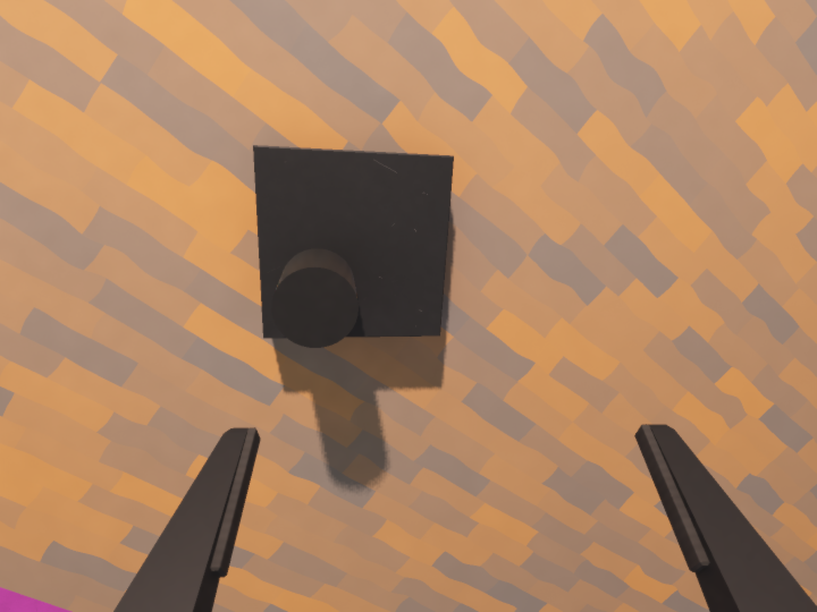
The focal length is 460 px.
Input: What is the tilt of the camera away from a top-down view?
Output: Around 21°
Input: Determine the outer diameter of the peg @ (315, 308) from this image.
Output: Around 1.0 inches
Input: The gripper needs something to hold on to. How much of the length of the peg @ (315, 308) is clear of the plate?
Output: Around 1.1 inches
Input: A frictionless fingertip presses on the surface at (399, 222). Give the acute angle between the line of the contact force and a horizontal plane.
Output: Around 90°
